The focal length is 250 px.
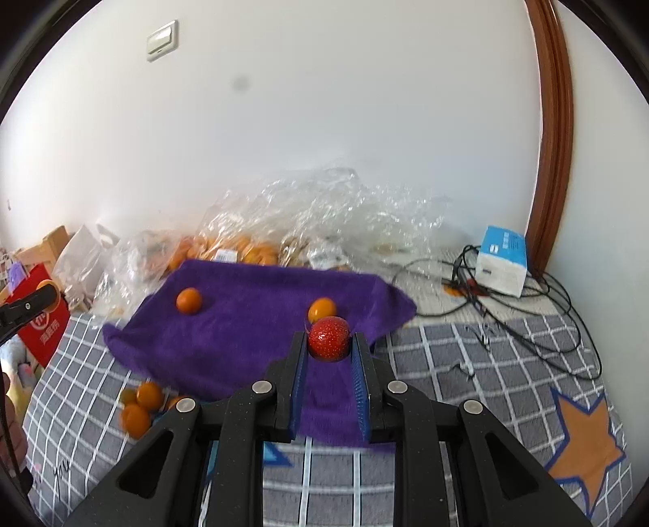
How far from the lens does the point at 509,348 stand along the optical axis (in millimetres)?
249

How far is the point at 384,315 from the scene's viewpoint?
280 mm

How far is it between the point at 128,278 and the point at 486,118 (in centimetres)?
73.6

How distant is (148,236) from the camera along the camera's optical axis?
1.345ft

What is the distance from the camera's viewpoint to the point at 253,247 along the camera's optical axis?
422 millimetres

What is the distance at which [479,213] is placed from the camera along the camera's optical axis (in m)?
0.437

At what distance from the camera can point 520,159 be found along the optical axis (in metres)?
0.357

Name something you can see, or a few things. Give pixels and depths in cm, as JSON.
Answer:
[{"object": "grey checked cover", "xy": [467, 365], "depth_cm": 23.1}, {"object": "purple towel", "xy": [252, 324], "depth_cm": 31.2}, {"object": "speckled red strawberry", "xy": [329, 337], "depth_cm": 11.2}, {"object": "blue-white box", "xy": [503, 260], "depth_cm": 31.4}]

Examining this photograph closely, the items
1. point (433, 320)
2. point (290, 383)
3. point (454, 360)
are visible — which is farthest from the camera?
point (433, 320)

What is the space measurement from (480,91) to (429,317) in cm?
42.1

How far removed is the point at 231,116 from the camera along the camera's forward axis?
37.5 cm

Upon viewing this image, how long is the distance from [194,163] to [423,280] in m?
0.496

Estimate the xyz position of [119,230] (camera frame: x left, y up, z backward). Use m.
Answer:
(0.617, 0.134, -0.531)

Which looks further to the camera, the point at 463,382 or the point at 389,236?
the point at 389,236

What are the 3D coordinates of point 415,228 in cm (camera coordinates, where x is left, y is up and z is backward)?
(-14.0, 7.8, -38.7)

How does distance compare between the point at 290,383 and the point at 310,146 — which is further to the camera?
the point at 310,146

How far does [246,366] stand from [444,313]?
10.14 inches

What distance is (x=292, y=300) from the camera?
0.350 m
